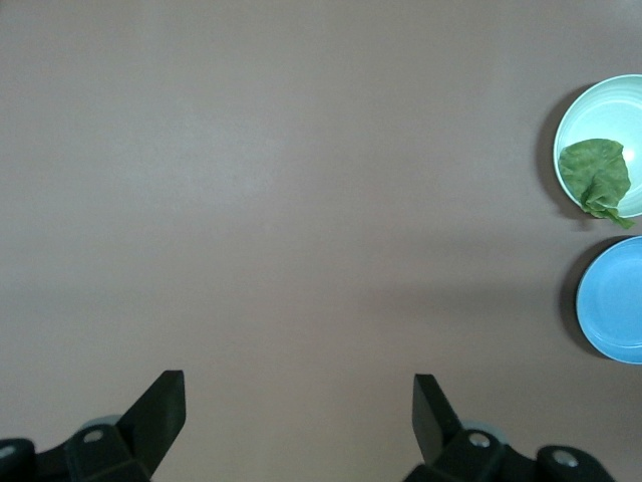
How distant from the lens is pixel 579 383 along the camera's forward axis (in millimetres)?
618

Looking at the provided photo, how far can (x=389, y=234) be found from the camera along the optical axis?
0.60m

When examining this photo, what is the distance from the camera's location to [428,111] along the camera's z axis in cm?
57.4

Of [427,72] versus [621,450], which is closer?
[427,72]

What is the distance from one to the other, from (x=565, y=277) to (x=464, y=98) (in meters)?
0.32

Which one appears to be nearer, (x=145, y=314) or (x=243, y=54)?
(x=243, y=54)

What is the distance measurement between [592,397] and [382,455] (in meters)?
0.35

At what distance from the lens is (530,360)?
0.62 metres

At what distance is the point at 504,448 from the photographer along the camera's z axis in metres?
0.10

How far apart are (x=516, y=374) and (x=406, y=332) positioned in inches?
7.45

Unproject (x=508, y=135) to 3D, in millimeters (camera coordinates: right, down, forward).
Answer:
(274, -164, 575)

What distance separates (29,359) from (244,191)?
46.0 cm

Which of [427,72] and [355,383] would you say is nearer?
[427,72]

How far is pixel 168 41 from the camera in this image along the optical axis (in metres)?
0.57

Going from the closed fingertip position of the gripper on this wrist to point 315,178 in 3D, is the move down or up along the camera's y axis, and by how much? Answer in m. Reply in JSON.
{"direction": "up", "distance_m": 0.164}

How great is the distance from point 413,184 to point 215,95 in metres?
0.33

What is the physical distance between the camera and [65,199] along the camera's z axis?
606mm

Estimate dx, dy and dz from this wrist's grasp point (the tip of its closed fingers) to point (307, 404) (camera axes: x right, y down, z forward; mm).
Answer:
(-17, 198, 470)

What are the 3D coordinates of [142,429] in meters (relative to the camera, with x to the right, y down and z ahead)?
(-0.056, 0.056, 0.118)

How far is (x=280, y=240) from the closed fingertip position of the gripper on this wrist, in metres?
0.45

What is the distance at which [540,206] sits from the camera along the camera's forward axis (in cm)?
58.7

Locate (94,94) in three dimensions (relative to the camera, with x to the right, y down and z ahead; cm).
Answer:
(-34.9, -22.9, 58.6)

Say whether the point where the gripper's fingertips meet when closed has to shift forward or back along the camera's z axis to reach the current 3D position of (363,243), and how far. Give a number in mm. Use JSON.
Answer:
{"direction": "forward", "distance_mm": 436}

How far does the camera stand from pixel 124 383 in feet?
2.10

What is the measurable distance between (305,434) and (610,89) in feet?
2.29
